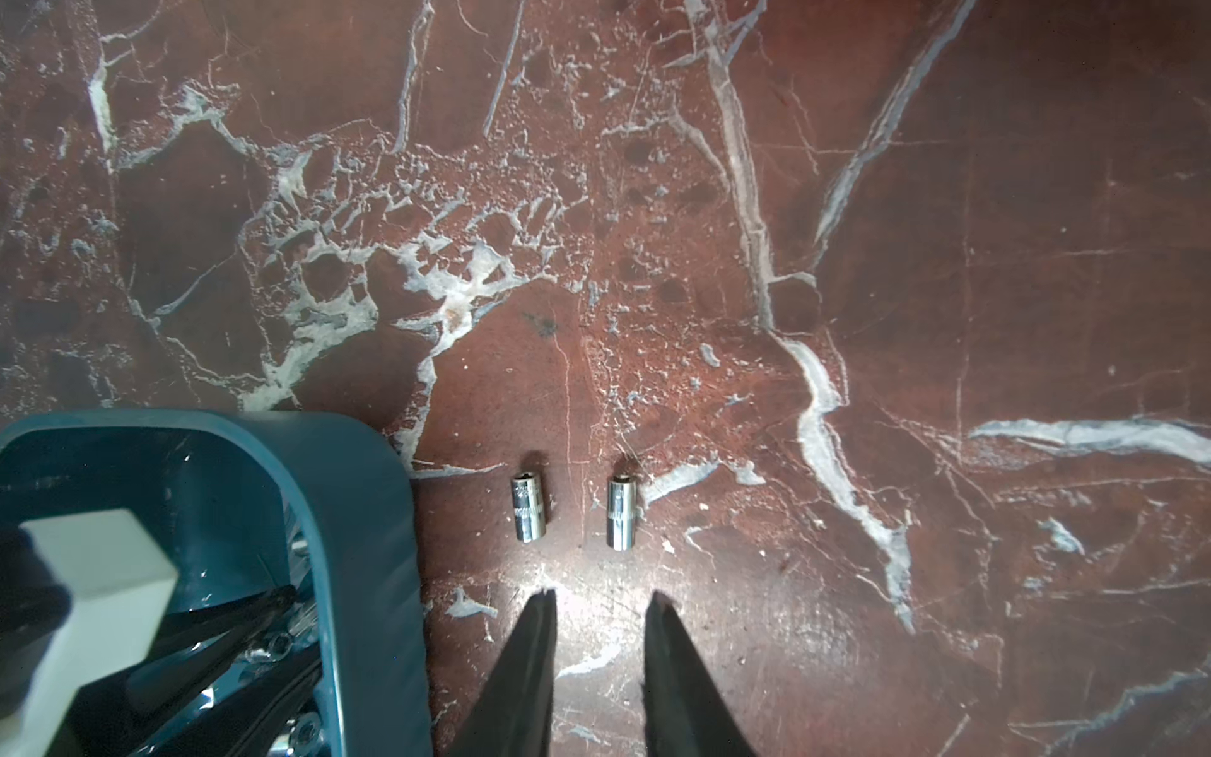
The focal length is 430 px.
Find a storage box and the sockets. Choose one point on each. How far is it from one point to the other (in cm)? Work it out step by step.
Storage box: at (368, 524), depth ≈ 15.8 cm
Sockets: at (530, 506), depth ≈ 17.8 cm
Offset across the image ≈ 5.7 cm
Depth offset = 17.8 − 15.8 = 2.0 cm
Total distance = √(offset across the image² + depth offset²) = √(5.7² + 2.0²) = 6.0 cm
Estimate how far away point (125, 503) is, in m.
0.20
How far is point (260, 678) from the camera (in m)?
0.17
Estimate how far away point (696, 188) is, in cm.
16.5
